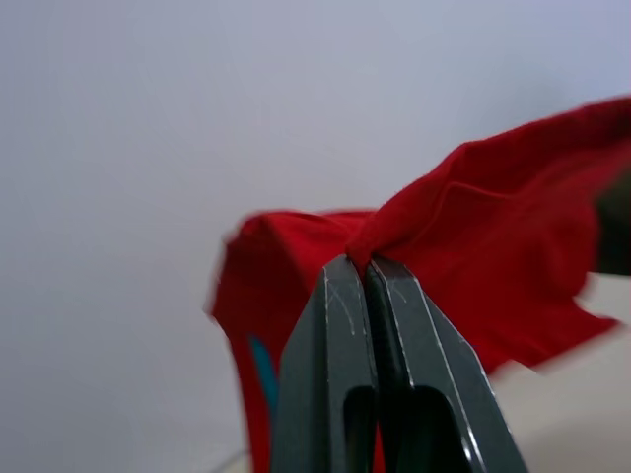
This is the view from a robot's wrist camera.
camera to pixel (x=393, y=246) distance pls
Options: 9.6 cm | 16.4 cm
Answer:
9.6 cm
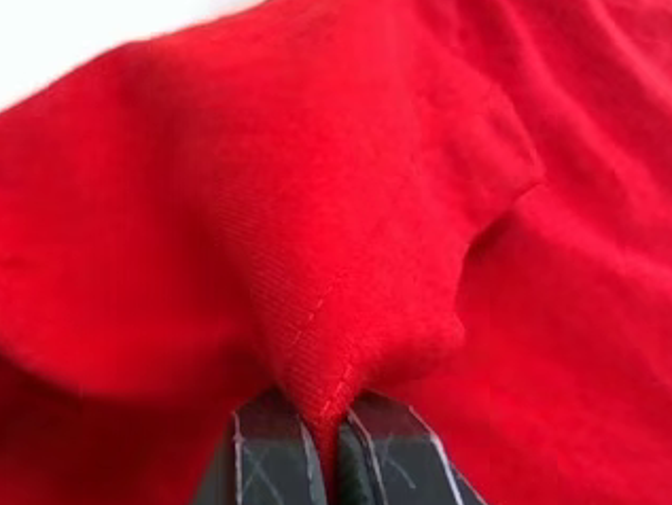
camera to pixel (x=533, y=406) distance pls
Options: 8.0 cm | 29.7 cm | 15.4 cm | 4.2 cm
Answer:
15.4 cm
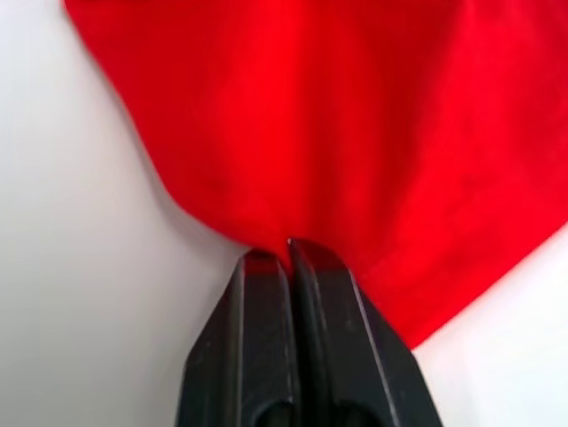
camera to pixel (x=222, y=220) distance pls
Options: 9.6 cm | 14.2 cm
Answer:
9.6 cm
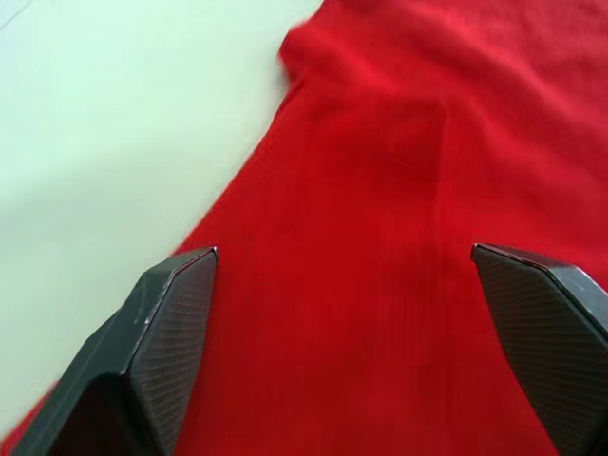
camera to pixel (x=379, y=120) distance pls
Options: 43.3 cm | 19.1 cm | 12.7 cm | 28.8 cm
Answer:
12.7 cm
